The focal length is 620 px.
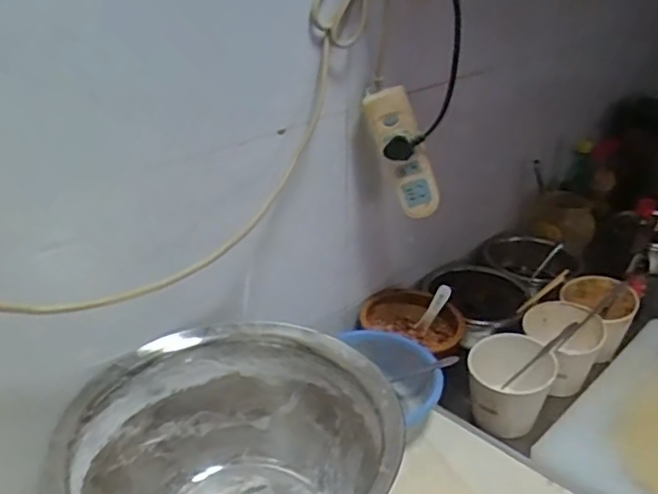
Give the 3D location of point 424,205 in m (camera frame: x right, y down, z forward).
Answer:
(0.124, -0.054, 0.809)

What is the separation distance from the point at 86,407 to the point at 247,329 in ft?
0.617

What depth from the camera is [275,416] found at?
28.78 inches

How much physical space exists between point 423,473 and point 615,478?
9.01 inches

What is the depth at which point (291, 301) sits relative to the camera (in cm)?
94.1

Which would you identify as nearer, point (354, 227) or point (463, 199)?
point (354, 227)

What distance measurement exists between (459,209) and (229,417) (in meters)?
0.574

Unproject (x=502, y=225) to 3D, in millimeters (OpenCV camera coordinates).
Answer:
(323, -41, 1161)

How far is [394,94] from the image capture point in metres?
0.743

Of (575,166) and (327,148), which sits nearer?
(327,148)

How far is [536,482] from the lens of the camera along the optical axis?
0.694 metres

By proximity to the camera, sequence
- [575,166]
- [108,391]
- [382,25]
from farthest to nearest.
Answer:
[575,166] > [382,25] > [108,391]

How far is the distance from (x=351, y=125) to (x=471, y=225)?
427mm

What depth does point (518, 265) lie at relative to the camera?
3.762ft

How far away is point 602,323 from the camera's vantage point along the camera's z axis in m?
0.908

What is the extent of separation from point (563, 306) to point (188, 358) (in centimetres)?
56.9

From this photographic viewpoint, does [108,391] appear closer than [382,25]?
Yes

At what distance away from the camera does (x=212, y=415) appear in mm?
727

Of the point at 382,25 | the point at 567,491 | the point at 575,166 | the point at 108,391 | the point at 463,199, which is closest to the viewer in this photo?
the point at 108,391

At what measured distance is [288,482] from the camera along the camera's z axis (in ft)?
2.299

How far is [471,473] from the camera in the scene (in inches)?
27.84

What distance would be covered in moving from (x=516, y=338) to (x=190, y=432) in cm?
45.9

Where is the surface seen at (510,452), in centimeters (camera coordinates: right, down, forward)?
(21.3, 24.2, 73.4)
